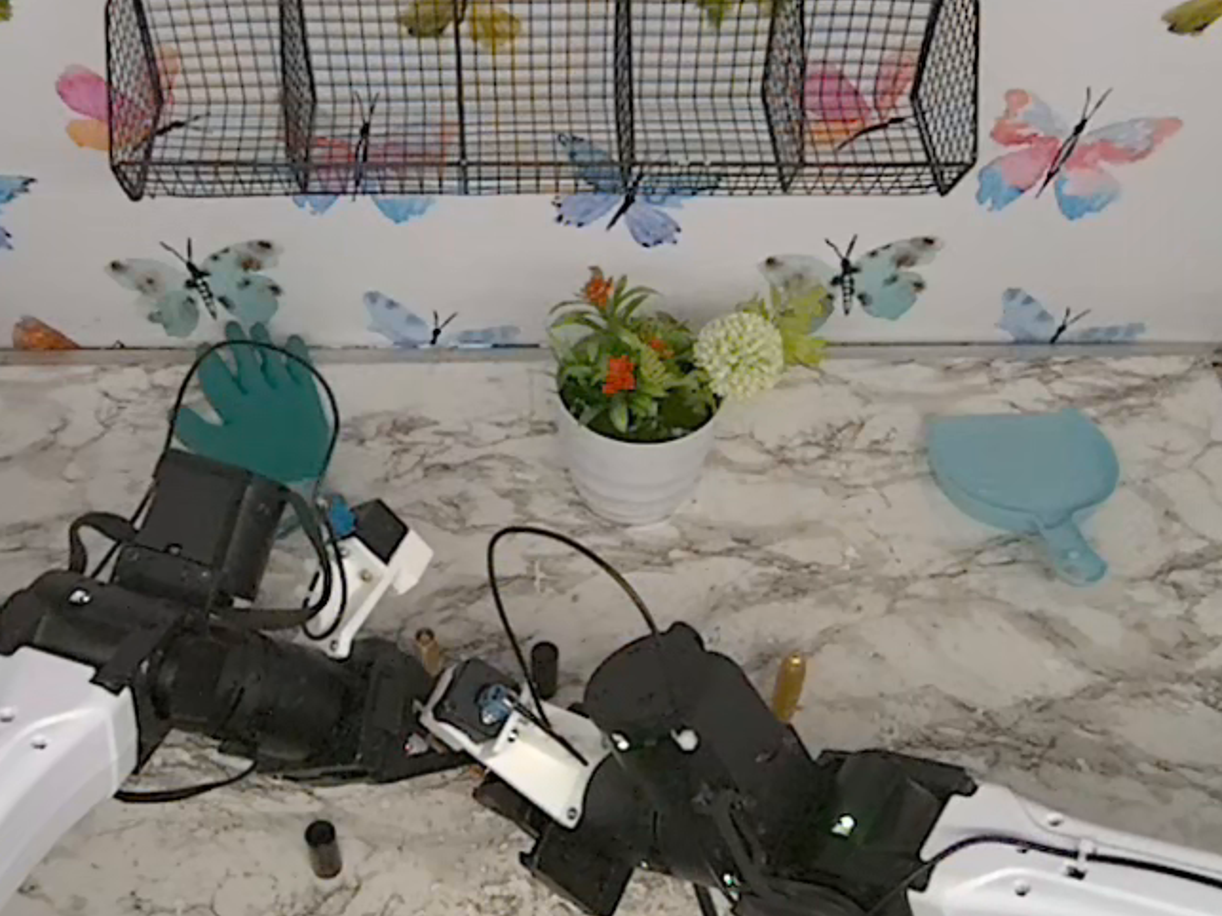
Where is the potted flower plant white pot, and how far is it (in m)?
(641, 390), 1.005 m
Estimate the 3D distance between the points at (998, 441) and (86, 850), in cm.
77.0
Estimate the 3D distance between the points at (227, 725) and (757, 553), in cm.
53.4
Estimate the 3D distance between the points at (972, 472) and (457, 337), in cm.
45.1
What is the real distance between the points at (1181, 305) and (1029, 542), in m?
0.310
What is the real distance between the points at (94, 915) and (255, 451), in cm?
40.0
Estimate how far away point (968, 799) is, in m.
0.577
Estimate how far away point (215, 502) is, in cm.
65.5
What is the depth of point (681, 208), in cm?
117.0
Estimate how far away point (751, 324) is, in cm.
101.2
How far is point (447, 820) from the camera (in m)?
0.964
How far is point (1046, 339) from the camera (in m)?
1.275
